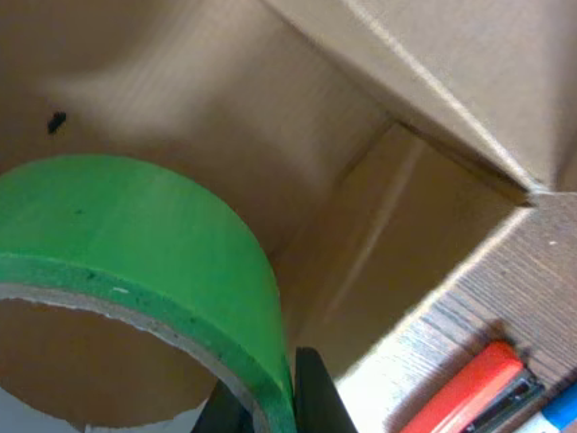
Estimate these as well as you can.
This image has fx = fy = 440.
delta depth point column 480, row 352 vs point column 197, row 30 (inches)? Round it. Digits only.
4

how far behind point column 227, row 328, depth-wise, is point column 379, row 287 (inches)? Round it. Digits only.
3

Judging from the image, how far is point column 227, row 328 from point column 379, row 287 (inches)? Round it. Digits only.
4

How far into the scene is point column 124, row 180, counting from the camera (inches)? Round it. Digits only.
3

